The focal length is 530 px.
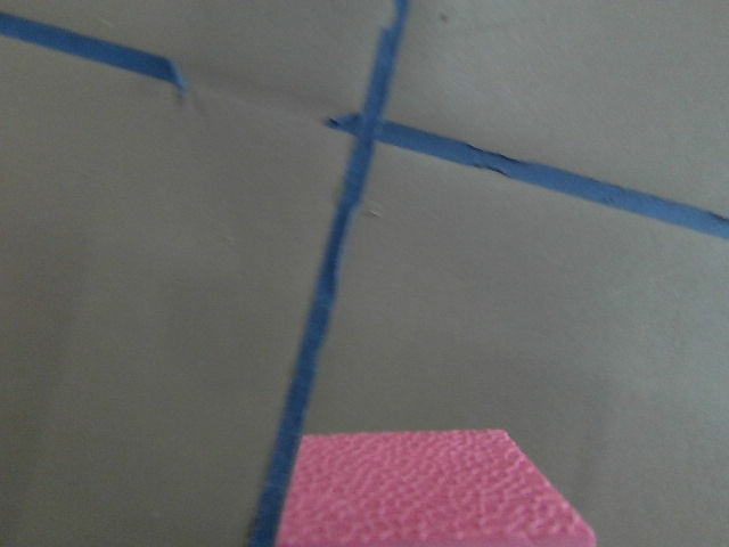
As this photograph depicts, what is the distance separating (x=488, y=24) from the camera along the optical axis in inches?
9.61

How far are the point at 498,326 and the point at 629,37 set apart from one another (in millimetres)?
150

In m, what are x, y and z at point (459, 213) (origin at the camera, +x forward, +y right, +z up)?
(0.239, 0.043, 0.026)

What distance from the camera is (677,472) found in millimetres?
238

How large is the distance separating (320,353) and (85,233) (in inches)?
4.56

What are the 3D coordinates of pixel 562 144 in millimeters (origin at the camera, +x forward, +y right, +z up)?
(243, 91, 59)

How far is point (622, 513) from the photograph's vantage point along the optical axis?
0.775ft

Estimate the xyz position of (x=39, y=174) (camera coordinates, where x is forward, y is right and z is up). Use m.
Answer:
(0.231, -0.144, 0.043)

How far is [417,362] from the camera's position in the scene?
235 millimetres

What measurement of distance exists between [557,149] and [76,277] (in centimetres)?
22.3

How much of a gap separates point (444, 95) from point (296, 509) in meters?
0.184

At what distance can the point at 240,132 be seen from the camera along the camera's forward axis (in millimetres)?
236

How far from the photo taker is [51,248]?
23.0 centimetres

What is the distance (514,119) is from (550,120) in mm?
17

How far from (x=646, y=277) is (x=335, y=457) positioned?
163 millimetres

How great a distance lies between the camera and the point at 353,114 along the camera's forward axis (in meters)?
0.239

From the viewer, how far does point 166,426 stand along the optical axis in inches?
9.02

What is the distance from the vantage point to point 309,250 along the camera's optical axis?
9.27 inches
